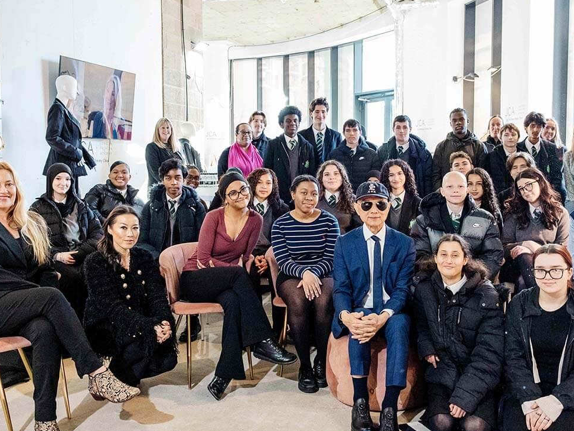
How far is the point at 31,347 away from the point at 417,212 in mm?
2649

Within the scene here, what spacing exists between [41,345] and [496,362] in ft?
6.90

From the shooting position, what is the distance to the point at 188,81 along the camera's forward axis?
8023 millimetres

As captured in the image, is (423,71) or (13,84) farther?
(423,71)

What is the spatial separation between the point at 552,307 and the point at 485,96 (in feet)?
24.5

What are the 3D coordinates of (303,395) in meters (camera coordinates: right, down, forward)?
(0.09, 0.99, 3.23)

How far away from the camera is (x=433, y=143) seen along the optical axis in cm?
1013

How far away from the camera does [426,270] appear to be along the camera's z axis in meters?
3.07

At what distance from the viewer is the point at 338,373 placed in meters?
3.08

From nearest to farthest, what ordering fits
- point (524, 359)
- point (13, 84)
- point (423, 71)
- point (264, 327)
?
point (524, 359) → point (264, 327) → point (13, 84) → point (423, 71)

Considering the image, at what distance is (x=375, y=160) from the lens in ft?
16.2

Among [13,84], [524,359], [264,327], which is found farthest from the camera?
[13,84]

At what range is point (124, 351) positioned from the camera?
301cm

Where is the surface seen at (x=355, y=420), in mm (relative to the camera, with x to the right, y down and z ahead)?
(322, 964, 2747)

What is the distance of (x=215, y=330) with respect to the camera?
4531 millimetres

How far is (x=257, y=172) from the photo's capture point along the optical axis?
13.8 feet

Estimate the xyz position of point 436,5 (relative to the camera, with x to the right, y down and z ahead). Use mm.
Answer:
(2570, -3623, 9862)

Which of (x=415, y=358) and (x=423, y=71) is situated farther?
(x=423, y=71)

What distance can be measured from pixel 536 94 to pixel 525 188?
4160 mm

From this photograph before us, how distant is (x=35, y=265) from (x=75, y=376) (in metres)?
0.84

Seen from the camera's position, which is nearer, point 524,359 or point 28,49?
point 524,359

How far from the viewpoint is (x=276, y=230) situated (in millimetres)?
3653

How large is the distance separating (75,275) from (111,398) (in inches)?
48.0
